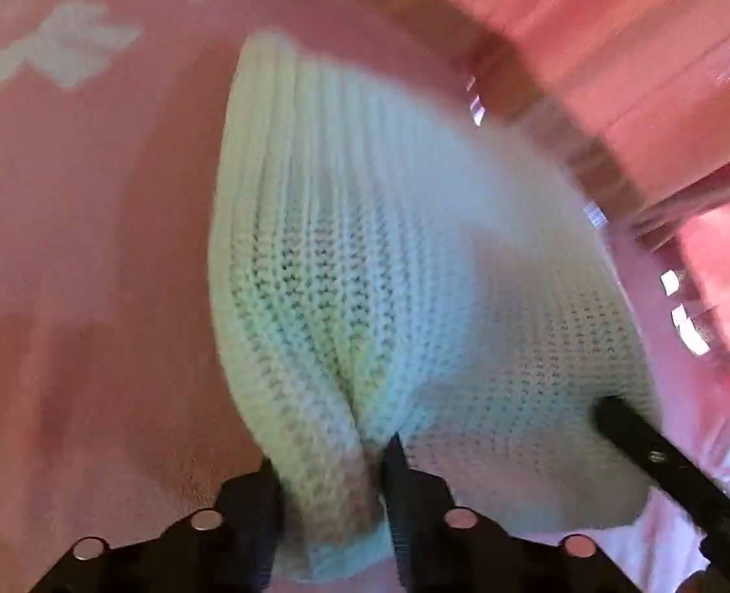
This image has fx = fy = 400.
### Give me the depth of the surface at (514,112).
About 34.7 centimeters.

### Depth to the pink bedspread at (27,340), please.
About 12.5 centimeters.

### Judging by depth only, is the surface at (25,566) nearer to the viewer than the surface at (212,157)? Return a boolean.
True

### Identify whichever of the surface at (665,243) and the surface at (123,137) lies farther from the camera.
The surface at (665,243).

